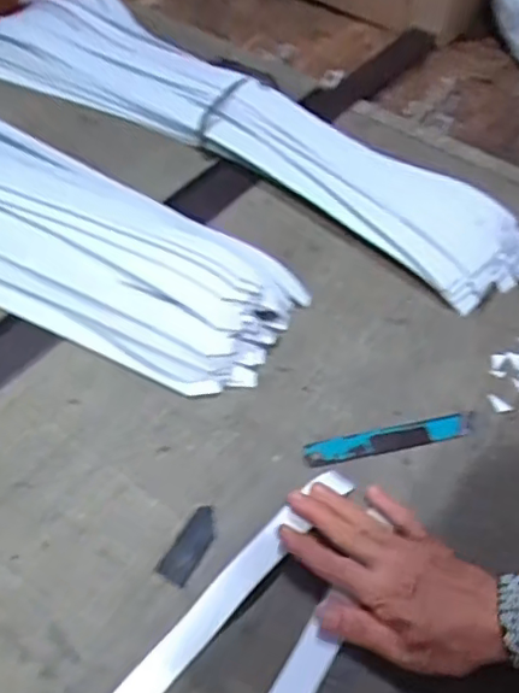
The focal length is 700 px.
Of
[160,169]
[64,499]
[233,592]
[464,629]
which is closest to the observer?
[464,629]

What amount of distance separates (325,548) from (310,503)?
4.0 cm

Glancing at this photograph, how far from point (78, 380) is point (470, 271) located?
399 millimetres

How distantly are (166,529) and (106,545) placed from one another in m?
0.048

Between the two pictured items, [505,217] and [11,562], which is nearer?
[11,562]

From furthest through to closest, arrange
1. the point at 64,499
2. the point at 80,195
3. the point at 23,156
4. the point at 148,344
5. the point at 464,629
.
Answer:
the point at 23,156 > the point at 80,195 > the point at 148,344 > the point at 64,499 > the point at 464,629

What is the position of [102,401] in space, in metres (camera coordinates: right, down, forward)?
(-0.140, 0.050, 0.620)

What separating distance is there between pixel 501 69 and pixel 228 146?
0.474m

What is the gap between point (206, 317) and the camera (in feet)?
2.054

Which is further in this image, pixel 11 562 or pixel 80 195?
pixel 80 195

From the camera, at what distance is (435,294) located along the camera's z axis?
0.720m

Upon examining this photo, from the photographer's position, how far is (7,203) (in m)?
0.710

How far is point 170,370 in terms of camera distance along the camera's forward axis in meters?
0.631

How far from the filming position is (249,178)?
83.0 centimetres

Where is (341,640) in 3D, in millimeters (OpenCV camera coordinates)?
(59, 211, 490)

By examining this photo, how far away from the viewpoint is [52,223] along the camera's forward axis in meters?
0.686

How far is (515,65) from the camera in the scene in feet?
3.483

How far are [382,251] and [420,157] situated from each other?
216mm

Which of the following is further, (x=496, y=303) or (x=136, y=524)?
(x=496, y=303)

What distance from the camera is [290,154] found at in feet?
2.647

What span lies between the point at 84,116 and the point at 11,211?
26.2 centimetres

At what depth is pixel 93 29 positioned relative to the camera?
3.243 ft

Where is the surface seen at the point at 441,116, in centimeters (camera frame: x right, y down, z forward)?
(25.4, -32.1, 99.3)
